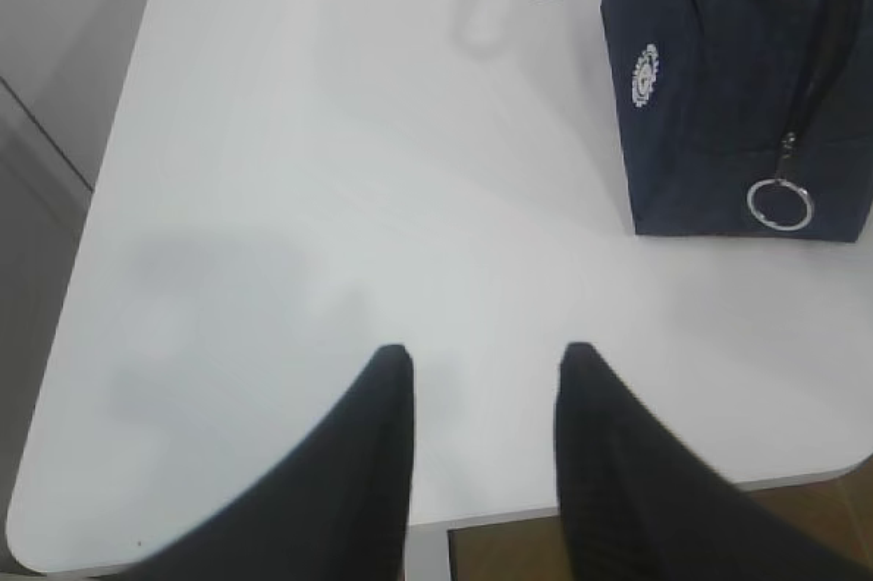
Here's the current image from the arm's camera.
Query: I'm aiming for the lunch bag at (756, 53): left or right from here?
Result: right
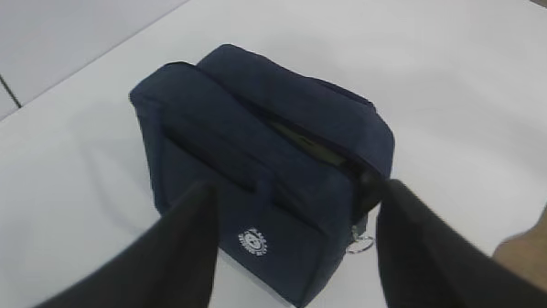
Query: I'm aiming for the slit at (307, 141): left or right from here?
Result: right
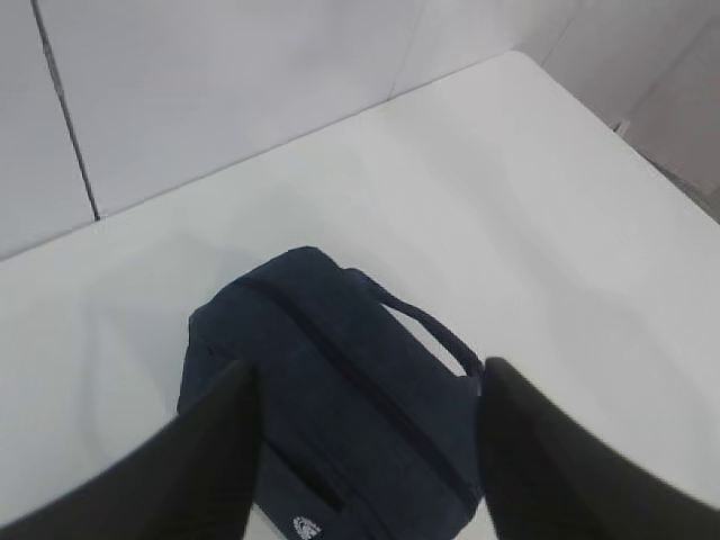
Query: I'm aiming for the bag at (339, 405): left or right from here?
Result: left
